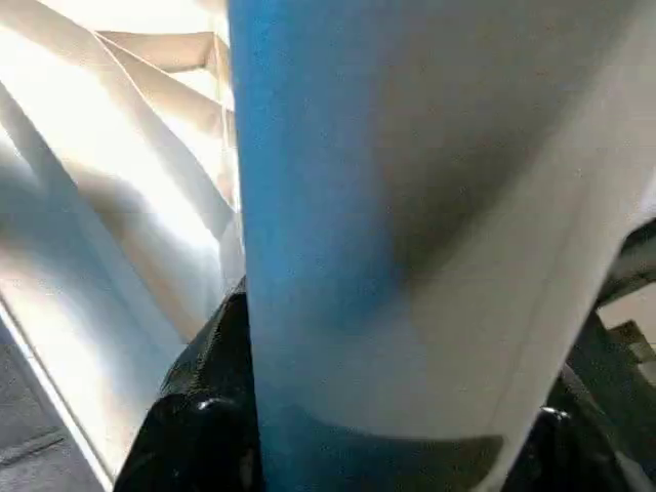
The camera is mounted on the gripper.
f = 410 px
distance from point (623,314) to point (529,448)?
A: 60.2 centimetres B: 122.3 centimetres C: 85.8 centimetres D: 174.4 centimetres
B: 122.3 centimetres
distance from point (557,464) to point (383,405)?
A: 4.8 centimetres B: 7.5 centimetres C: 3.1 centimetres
C: 3.1 centimetres
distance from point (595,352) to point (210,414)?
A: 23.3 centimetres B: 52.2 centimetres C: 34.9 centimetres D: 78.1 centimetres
B: 52.2 centimetres
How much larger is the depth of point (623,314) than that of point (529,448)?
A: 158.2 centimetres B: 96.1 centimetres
B: 96.1 centimetres
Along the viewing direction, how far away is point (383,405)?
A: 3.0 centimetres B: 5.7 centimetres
B: 5.7 centimetres
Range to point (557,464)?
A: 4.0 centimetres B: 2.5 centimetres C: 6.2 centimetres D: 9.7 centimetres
C: 6.2 centimetres
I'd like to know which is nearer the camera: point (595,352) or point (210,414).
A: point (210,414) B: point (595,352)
A: point (210,414)
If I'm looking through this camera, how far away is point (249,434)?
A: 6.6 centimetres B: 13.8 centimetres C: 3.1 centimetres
A: 6.6 centimetres
